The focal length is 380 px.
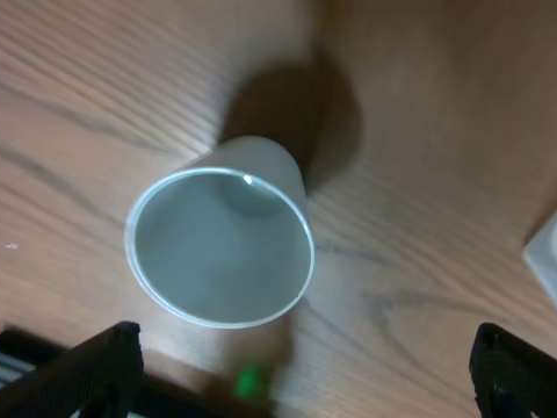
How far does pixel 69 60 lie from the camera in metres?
0.21

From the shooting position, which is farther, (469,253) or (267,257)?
(469,253)

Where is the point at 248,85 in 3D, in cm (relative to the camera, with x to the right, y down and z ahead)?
(-1.6, -6.7, 20.6)

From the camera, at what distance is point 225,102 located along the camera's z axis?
21.2 centimetres

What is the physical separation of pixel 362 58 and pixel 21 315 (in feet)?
1.02

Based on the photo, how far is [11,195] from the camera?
0.836ft

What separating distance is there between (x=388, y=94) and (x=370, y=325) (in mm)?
162

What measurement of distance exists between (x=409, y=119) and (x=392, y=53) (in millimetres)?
35

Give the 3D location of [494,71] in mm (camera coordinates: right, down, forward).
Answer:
(112, -71, 188)

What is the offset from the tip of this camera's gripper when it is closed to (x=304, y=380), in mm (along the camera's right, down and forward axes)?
(16, 103, 206)

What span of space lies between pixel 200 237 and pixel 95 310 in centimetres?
14.3

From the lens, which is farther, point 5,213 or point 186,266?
point 5,213

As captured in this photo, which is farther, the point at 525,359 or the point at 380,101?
the point at 380,101

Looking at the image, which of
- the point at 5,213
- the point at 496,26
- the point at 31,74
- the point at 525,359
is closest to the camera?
the point at 525,359

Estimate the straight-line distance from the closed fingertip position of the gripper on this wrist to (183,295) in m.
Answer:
0.09

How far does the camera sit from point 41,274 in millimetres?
282

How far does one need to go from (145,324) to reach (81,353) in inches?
9.08

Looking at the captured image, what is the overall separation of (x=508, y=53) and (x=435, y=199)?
3.35 inches

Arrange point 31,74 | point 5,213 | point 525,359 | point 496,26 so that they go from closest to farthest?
1. point 525,359
2. point 496,26
3. point 31,74
4. point 5,213

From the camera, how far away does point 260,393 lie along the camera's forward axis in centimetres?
31.3

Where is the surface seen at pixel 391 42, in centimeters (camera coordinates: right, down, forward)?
(5.8, -8.5, 18.8)

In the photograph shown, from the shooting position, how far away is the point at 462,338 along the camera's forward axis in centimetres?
26.5

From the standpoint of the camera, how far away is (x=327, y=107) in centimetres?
20.6

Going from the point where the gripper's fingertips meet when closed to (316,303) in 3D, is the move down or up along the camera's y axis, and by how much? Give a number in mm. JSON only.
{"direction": "down", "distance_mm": 33}

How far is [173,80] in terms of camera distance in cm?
21.0

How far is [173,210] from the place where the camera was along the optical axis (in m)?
0.19

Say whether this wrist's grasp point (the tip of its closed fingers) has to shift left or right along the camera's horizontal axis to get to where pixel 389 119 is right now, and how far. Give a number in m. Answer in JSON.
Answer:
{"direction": "right", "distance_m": 0.056}
